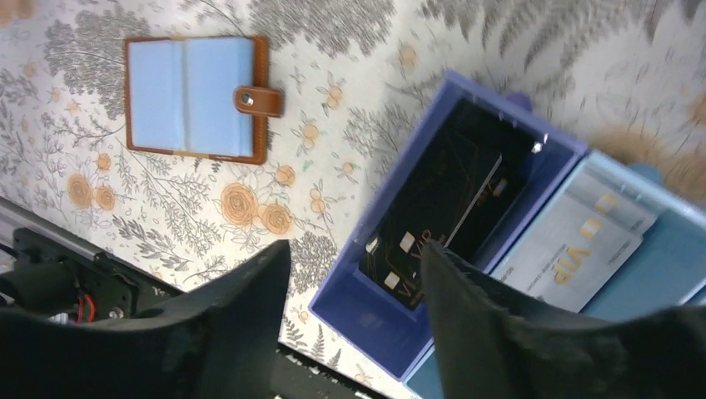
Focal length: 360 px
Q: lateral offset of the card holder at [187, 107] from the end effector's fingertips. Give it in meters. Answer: 0.147 to the left
